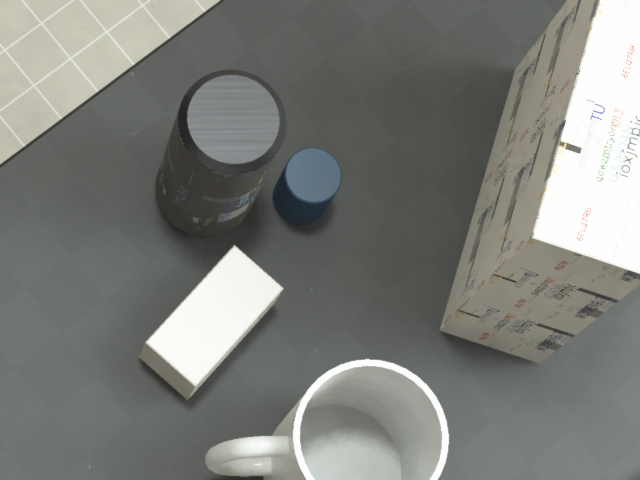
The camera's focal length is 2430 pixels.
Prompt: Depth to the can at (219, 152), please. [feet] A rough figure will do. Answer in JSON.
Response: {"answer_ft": 4}

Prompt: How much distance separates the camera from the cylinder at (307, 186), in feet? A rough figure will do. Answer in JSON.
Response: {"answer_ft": 4}

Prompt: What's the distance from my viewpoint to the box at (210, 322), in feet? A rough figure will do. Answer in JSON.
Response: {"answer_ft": 4}

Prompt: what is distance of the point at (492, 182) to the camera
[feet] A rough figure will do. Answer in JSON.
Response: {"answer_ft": 4}

